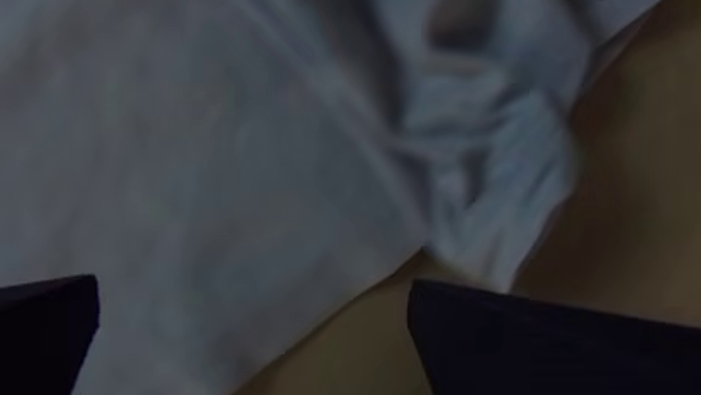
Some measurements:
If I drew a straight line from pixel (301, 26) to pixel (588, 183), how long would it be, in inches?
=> That's roughly 4.0 in.
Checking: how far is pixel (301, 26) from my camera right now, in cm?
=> Roughly 16.4 cm from the viewpoint.
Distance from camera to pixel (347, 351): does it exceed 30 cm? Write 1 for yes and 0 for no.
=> 0
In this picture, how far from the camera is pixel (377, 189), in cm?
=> 17.2 cm.
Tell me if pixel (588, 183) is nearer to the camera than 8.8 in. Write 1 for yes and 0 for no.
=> 1
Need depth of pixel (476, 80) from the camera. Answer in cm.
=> Roughly 15.0 cm.
